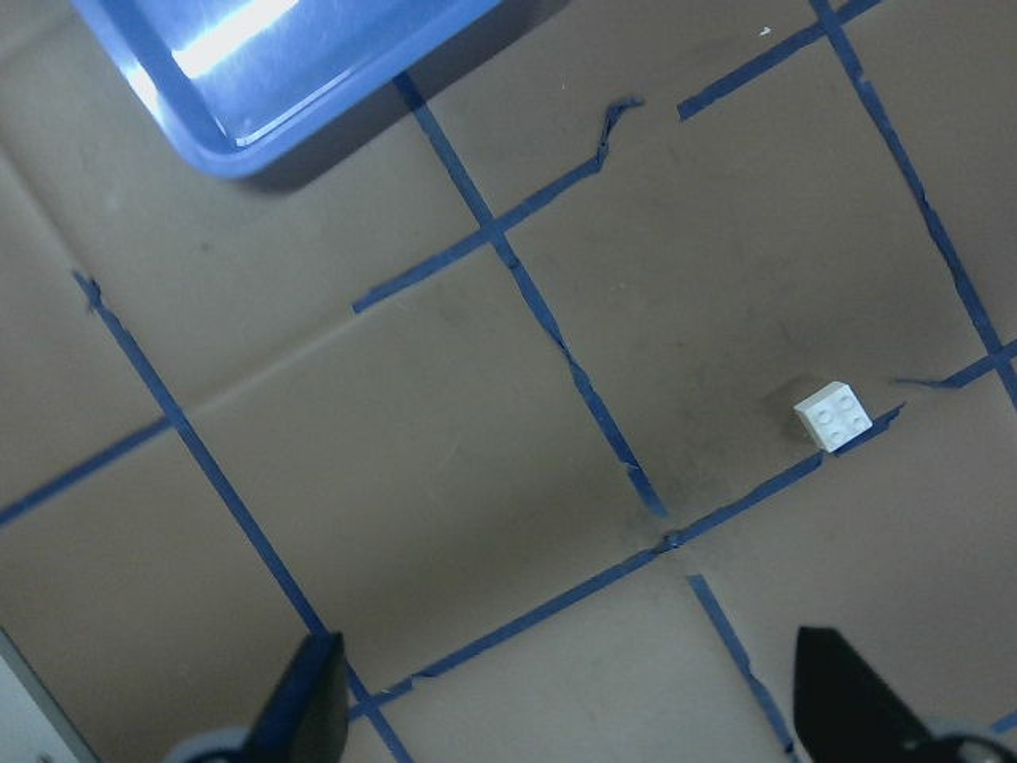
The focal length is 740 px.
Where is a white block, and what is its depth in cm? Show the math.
Location: (831, 414)
Endpoints: (808, 432), (858, 400)
Size in pixels = √((858 − 808)² + (432 − 400)²) = 59 px
True size ≈ 3.6 cm
Distance from the camera = focal length × true size ÷ size in pixels = 740 × 3.6 ÷ 59 = 45.2 cm
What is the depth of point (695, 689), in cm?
50.8
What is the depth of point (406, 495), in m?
0.487
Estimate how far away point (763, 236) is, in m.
0.464
